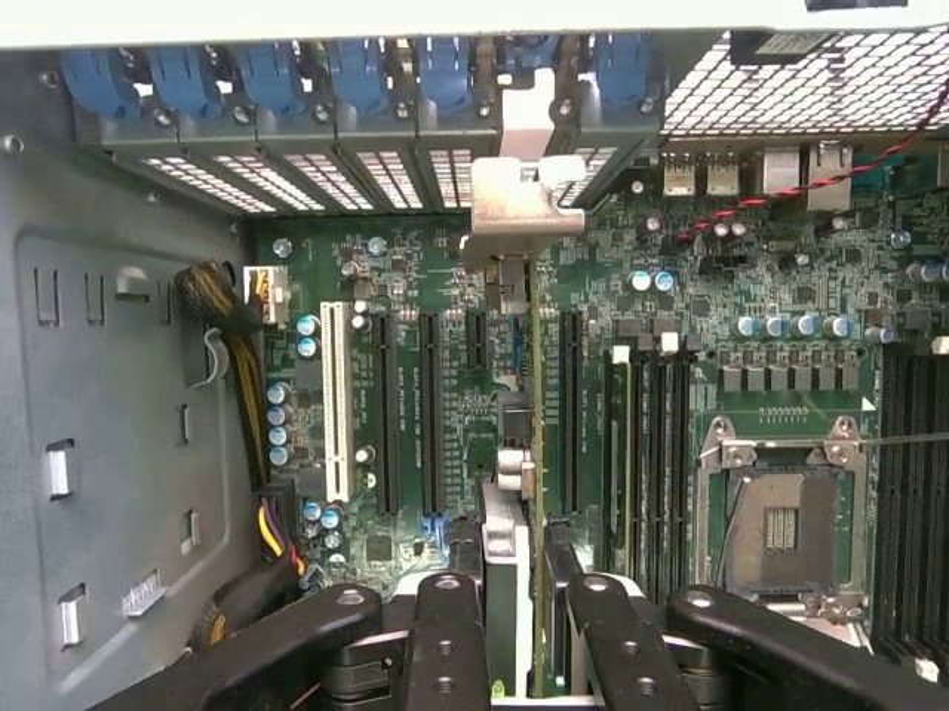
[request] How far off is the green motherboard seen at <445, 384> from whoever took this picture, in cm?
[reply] 26.0
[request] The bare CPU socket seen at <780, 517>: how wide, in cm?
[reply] 4.7
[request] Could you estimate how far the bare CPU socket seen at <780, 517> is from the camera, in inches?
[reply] 10.3
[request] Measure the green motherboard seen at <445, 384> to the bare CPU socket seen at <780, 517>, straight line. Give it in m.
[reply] 0.162
